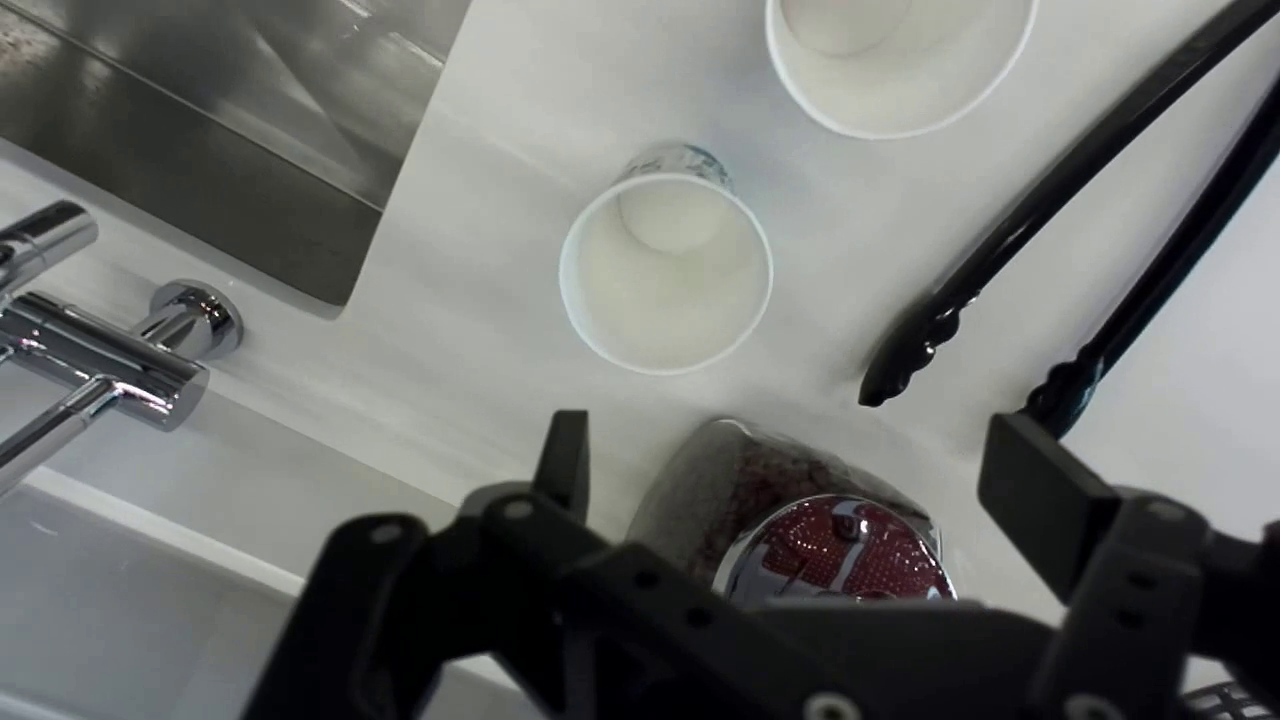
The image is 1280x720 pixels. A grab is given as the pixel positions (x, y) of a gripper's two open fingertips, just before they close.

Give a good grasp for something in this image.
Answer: [[651, 143], [675, 196]]

